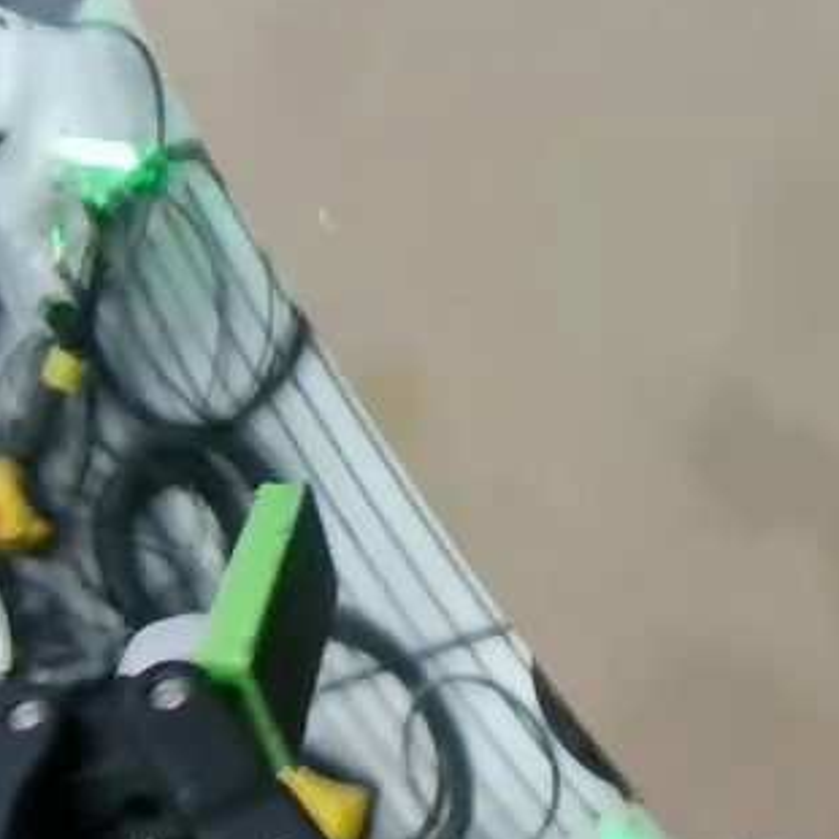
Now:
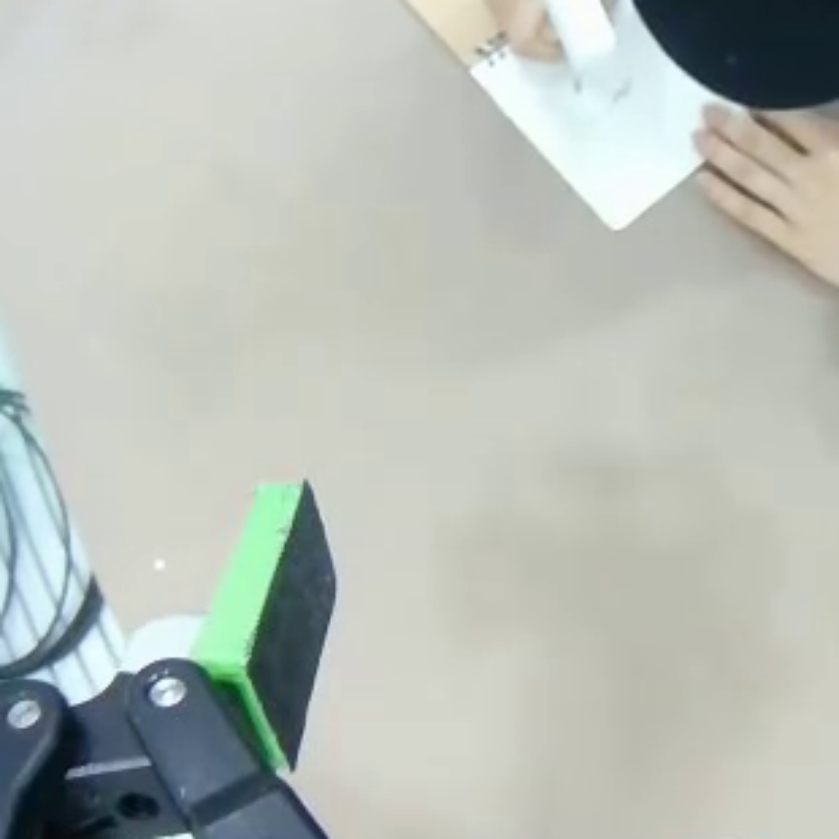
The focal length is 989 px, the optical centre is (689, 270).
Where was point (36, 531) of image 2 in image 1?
[243, 270]
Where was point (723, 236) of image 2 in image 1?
out of view
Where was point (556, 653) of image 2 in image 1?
[726, 204]
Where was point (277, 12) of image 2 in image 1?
out of view
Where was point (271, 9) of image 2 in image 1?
out of view
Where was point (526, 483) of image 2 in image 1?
[668, 31]
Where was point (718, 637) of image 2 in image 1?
out of view
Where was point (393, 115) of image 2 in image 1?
out of view
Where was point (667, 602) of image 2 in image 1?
[838, 125]
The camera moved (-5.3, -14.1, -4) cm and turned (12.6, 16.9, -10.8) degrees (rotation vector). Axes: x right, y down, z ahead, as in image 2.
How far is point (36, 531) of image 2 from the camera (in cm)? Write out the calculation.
Same point in image 1: (243, 270)
Lens distortion: too large to triangulate
Depth by eye ≈ 61.2 cm
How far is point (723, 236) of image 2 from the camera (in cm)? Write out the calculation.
Same point in image 1: out of view, so can't triangulate
Depth by eye ≈ 57.2 cm
